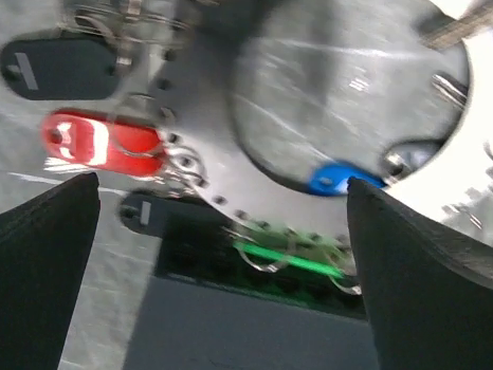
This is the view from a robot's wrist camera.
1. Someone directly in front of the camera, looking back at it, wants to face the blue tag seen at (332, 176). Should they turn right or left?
Left
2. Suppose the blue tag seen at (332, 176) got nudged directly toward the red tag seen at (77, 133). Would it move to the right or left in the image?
Left
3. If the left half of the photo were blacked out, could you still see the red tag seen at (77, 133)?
No
